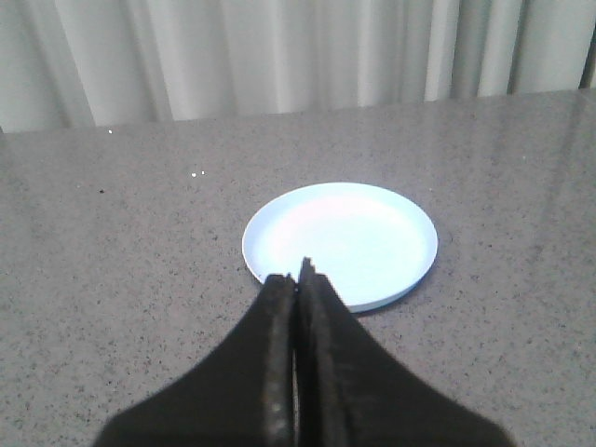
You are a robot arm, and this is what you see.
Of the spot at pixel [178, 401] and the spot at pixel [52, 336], the spot at pixel [178, 401] is higher.
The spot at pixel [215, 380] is 0.23 m above the countertop.
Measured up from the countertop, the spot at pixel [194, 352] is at 0.00 m.
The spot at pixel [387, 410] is 0.24 m above the countertop.
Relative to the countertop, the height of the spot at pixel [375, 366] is 0.23 m.
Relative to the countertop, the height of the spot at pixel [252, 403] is 0.24 m.
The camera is 0.30 m above the countertop.
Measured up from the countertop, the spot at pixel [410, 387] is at 0.23 m.
